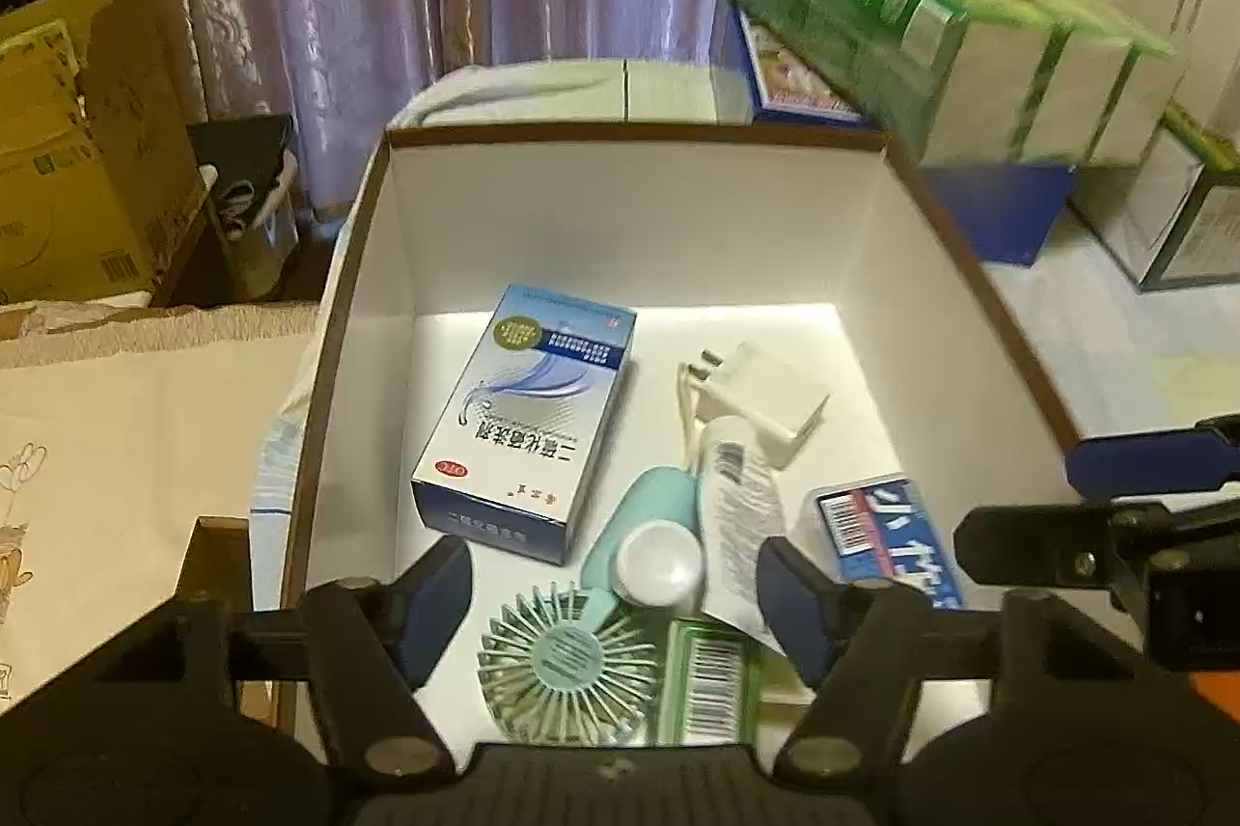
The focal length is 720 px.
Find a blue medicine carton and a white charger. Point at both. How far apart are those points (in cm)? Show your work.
Blue medicine carton: at (528, 419), depth ≈ 29.4 cm
White charger: at (769, 390), depth ≈ 33.3 cm
Offset in the image plane ≈ 10.8 cm
Depth offset = 33.3 − 29.4 = 3.9 cm
Total distance = √(offset in the image plane² + depth offset²) = √(10.8² + 3.9²) = 11.5 cm
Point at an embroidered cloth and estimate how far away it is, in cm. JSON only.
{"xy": [55, 457], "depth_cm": 61.0}
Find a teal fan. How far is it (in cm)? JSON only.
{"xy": [571, 665], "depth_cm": 23.3}
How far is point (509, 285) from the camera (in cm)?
34.4
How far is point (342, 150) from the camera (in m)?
1.507
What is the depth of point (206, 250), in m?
1.103
